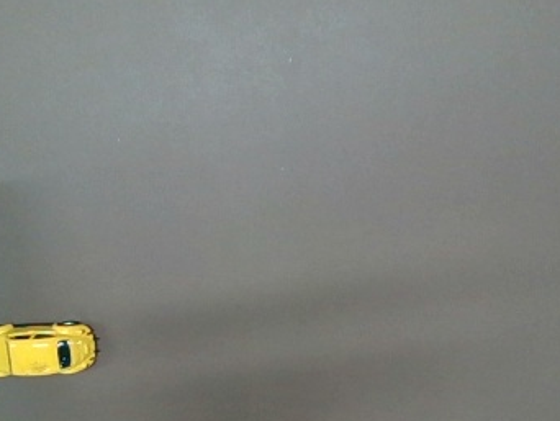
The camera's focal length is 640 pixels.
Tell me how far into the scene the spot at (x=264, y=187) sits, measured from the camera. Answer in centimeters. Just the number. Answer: 57.1
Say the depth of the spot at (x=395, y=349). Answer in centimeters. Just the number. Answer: 58.8
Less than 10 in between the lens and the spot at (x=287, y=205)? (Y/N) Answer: N
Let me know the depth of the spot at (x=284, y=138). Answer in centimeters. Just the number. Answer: 56.7
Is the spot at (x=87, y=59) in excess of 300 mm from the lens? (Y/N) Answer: Y
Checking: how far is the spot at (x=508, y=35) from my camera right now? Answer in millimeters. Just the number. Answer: 562
